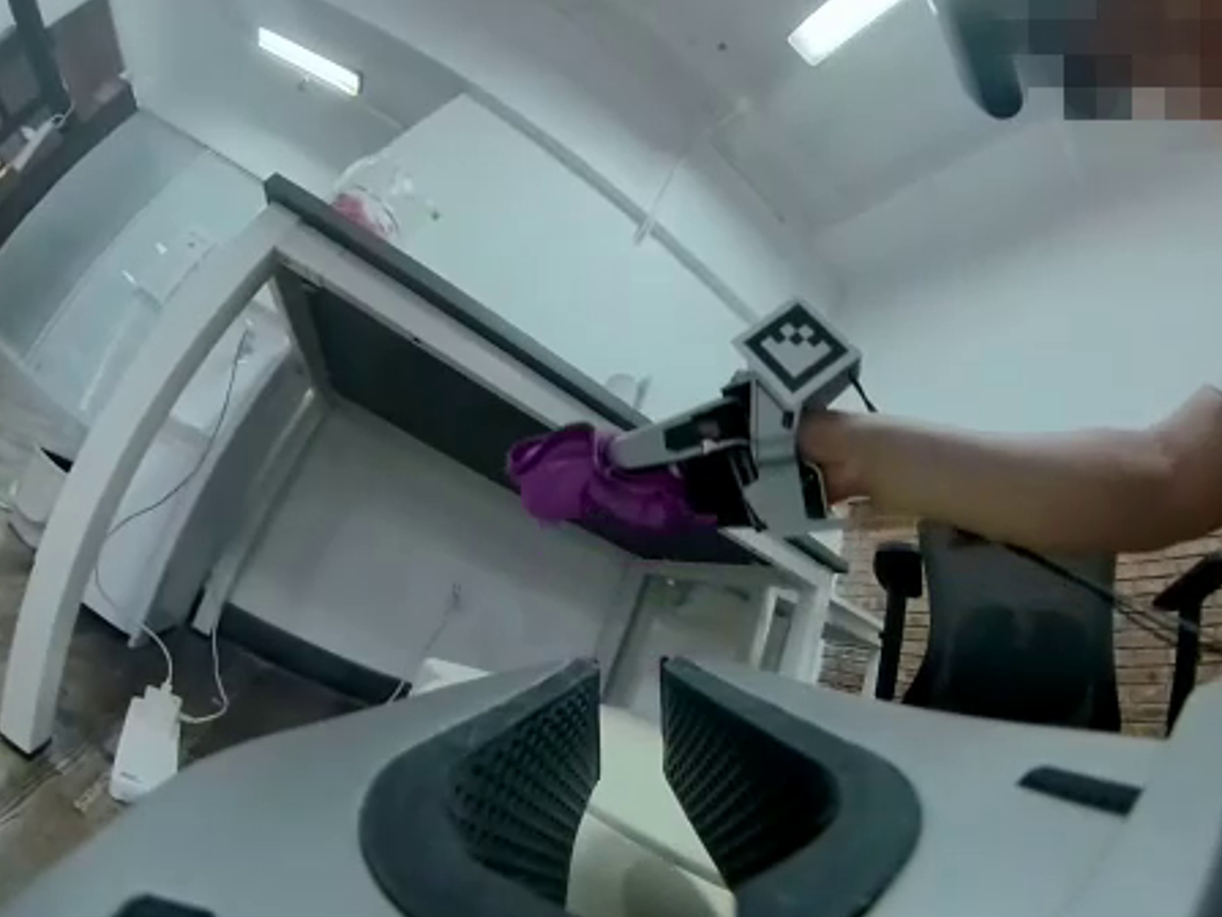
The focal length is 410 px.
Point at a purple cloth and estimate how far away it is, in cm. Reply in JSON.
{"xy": [565, 476], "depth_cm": 32.4}
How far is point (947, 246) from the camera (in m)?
2.037
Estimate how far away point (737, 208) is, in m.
2.194
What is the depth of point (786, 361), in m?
0.262
